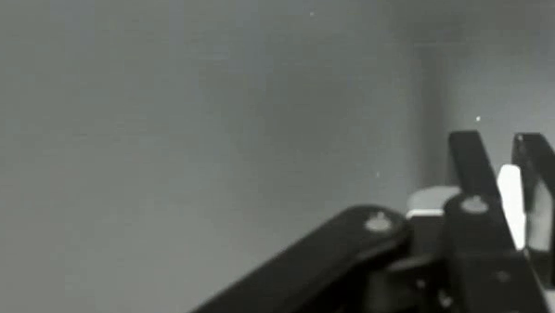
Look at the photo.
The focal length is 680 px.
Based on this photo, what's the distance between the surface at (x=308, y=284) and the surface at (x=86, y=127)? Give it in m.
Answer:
0.192
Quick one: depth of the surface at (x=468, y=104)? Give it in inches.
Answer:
9.2
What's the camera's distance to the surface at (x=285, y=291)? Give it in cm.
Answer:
10.5
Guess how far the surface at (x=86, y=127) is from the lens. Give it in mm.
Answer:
278
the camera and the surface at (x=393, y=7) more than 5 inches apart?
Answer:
yes
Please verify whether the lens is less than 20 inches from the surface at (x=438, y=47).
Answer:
yes
